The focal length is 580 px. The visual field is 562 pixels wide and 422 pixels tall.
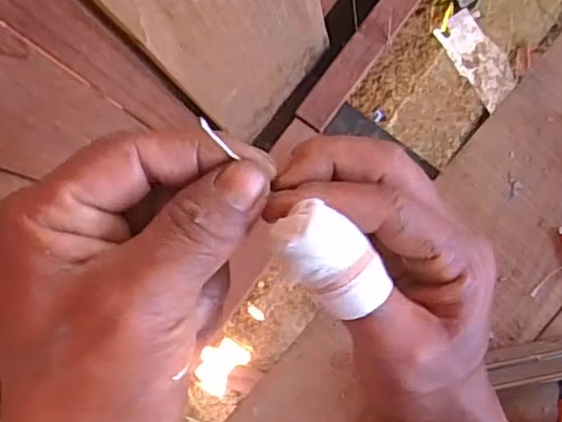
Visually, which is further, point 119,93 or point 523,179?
point 523,179

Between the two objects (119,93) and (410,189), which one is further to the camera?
(119,93)

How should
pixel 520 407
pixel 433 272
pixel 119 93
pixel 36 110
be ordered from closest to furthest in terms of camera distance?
1. pixel 433 272
2. pixel 36 110
3. pixel 119 93
4. pixel 520 407

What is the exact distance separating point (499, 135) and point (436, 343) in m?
0.411

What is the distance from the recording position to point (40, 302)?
0.206 m

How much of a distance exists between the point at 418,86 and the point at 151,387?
1.384m

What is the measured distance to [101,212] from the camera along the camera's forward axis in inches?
8.62

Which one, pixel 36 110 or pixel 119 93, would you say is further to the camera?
pixel 119 93

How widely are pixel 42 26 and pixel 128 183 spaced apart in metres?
0.156

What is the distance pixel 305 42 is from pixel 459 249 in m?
0.392

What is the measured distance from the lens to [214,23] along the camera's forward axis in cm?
42.7

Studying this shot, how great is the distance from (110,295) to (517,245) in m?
0.466

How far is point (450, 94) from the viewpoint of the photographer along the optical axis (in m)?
1.452

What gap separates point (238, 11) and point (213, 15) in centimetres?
2.9

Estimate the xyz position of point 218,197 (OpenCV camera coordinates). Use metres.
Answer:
(-0.019, -0.003, 0.214)

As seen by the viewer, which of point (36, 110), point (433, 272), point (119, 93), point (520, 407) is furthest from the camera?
point (520, 407)

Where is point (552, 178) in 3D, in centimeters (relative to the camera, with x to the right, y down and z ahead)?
(27.8, -3.6, 56.1)

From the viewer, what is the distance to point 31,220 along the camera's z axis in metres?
0.213

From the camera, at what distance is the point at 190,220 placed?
20.8 cm

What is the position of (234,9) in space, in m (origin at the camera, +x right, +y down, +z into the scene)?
(-0.024, -0.132, 0.434)

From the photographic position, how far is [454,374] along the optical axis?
229 millimetres

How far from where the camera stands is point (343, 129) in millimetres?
616

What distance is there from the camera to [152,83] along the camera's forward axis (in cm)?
44.6
